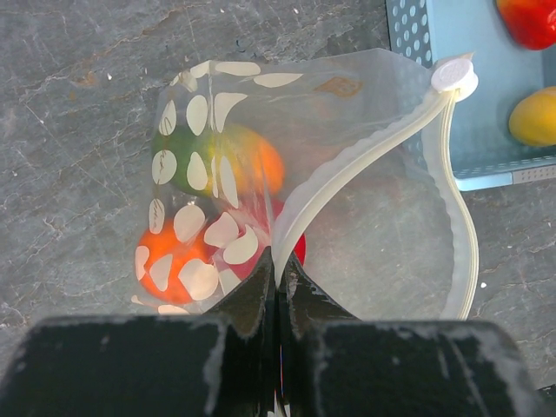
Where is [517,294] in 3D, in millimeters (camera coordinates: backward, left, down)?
(-402, -281, 103)

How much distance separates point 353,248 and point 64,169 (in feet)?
0.960

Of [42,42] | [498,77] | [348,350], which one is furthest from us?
[498,77]

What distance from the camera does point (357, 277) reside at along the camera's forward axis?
36.6 centimetres

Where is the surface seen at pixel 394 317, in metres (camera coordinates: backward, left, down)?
(-0.377, -0.124, 0.122)

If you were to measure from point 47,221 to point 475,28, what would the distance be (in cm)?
48.0

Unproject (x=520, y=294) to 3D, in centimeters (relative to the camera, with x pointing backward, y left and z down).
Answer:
(-40.3, -28.5, 10.4)

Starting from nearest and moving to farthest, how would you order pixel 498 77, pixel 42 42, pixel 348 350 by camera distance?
pixel 348 350 < pixel 42 42 < pixel 498 77

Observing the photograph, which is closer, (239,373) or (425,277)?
(239,373)

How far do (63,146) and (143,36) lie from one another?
0.126 m

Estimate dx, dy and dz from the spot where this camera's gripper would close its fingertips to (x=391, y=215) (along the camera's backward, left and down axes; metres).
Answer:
(-0.218, -0.119, -0.011)

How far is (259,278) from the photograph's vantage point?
0.106 meters

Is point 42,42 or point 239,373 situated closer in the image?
point 239,373

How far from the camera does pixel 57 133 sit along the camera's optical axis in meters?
0.308

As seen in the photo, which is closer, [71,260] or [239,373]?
[239,373]

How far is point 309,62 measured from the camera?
1.118 feet

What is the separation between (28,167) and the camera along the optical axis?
306 mm

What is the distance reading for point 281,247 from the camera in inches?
5.24

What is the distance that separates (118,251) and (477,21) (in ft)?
1.461

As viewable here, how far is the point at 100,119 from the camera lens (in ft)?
1.026

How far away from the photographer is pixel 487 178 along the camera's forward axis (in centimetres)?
29.4

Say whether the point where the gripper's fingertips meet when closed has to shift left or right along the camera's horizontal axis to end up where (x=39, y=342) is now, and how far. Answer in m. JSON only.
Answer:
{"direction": "left", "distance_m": 0.021}

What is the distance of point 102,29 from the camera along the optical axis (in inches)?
12.09

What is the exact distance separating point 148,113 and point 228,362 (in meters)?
0.324

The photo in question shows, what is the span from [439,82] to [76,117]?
30.9 cm

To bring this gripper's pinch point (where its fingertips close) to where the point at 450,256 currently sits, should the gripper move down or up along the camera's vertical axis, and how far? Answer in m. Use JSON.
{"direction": "down", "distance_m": 0.036}

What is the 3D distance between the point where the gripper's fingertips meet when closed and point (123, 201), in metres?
0.229
